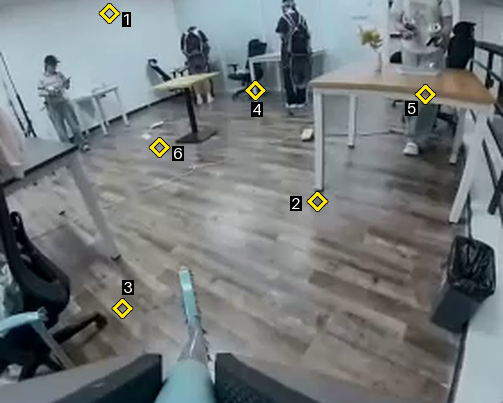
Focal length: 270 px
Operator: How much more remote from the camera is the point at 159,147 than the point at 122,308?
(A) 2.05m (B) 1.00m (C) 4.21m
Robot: A
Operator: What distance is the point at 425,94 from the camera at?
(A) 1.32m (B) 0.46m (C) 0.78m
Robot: A
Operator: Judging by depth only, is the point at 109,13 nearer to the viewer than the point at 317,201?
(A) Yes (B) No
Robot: B
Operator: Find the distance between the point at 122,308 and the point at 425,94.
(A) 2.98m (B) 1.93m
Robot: B
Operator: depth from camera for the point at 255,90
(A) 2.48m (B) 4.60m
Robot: B
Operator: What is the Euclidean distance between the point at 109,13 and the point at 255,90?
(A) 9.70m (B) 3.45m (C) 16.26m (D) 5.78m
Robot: B
